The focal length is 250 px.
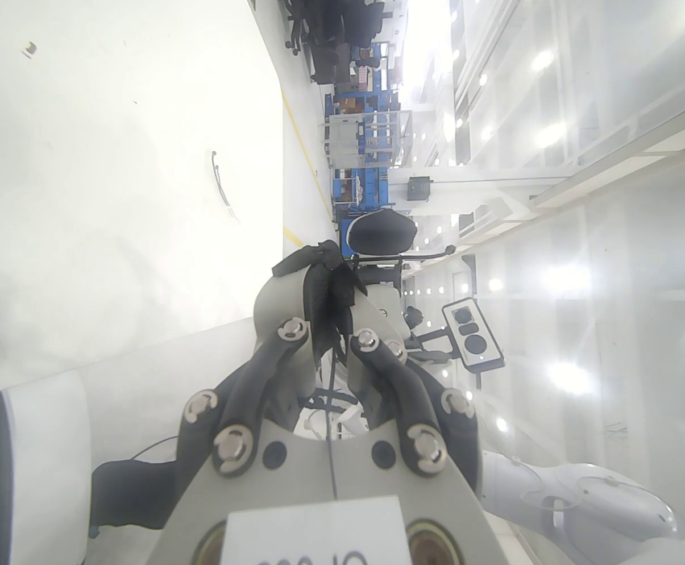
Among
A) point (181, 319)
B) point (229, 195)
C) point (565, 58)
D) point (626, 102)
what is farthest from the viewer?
point (565, 58)

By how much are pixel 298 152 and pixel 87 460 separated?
3.683m

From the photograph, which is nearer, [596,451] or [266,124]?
[266,124]

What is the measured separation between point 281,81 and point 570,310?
544.2 centimetres

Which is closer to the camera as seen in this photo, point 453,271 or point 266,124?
point 266,124

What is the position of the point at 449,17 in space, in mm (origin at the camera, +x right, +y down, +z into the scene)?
(2081, -5198, 4857)

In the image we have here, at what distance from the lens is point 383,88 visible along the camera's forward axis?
5002 mm

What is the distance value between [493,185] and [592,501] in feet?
19.771

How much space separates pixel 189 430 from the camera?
0.227 feet

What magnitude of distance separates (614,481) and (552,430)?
18.785ft

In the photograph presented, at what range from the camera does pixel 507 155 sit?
4.922m

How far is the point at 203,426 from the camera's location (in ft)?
0.230

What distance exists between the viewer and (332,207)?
625.1 centimetres

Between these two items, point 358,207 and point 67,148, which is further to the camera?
point 358,207

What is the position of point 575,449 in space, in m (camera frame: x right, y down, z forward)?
(3.694, 2.646, 4.254)

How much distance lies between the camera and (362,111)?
4.960m

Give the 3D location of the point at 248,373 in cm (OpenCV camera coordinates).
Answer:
(-3.0, 2.9, 8.1)

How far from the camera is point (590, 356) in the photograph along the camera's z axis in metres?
4.100

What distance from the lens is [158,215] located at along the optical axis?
0.844 ft

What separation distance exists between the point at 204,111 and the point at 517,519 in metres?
0.770

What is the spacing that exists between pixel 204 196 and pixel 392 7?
14.605ft

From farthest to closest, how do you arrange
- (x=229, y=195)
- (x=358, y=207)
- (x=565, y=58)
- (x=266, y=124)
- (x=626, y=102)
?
(x=358, y=207)
(x=565, y=58)
(x=626, y=102)
(x=266, y=124)
(x=229, y=195)

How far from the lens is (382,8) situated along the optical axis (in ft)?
9.438
